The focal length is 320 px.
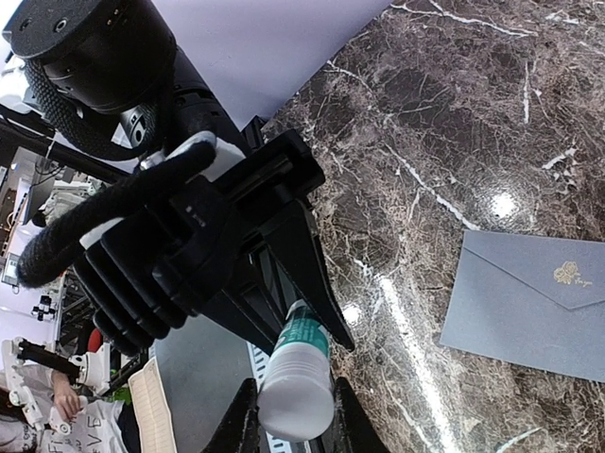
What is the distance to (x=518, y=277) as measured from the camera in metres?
0.227

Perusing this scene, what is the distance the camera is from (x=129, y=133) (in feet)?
0.507

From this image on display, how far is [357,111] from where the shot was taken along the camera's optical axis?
0.440 meters

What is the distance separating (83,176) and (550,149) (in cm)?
128.6

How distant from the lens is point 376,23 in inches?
18.81

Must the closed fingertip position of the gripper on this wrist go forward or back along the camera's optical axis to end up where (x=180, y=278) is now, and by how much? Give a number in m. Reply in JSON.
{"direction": "back", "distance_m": 0.037}

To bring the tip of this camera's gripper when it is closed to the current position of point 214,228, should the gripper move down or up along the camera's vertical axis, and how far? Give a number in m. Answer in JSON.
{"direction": "up", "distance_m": 0.052}

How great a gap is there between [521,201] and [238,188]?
25.7 centimetres

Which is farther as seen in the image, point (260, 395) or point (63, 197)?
point (63, 197)

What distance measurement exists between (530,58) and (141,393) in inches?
36.36

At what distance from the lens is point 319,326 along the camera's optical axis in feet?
0.461

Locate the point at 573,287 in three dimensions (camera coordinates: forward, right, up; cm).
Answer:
(18.9, 22.3, -4.8)

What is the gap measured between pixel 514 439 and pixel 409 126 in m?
0.351

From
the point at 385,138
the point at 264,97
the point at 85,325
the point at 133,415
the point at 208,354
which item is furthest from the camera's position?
the point at 85,325

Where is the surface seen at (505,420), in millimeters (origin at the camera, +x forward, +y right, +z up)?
(194, 174, -159)

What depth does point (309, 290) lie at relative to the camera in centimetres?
14.0

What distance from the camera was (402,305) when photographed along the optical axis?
30.4 cm

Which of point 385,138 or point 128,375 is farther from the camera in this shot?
point 128,375

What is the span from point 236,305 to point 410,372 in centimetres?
21.5

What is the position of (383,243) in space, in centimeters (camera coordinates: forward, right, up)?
(34.5, 9.8, -1.8)

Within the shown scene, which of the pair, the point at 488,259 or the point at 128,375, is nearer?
the point at 488,259

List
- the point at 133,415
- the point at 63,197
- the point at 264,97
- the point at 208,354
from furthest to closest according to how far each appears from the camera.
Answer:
the point at 63,197, the point at 133,415, the point at 264,97, the point at 208,354

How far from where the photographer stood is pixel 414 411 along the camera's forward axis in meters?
0.254

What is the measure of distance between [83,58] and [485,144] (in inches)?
13.33

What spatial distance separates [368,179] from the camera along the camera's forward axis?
389mm

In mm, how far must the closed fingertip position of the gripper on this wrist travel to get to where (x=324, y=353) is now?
23

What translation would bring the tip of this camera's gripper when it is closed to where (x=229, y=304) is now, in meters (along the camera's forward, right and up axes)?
(0.046, -0.029, 0.018)
